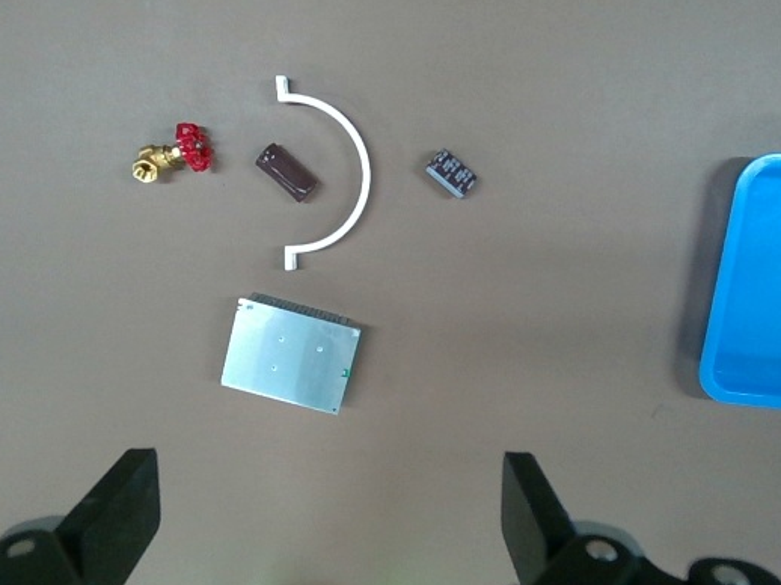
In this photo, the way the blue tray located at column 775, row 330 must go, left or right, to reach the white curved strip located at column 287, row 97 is left.
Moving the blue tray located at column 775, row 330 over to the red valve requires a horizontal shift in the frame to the left.
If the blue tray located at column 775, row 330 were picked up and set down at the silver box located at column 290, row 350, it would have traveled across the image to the left.
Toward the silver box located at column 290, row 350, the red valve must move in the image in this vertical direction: down.
